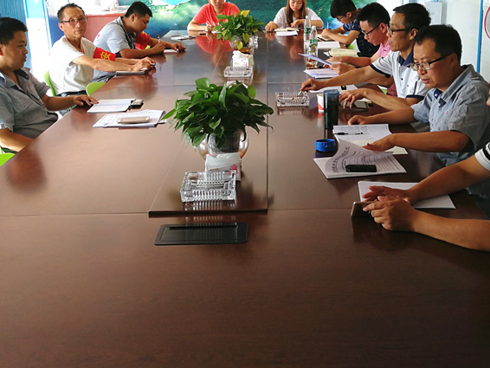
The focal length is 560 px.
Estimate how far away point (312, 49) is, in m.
4.518
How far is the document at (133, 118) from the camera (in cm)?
285.1
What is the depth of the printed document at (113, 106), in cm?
311.6
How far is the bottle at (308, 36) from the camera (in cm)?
470.0
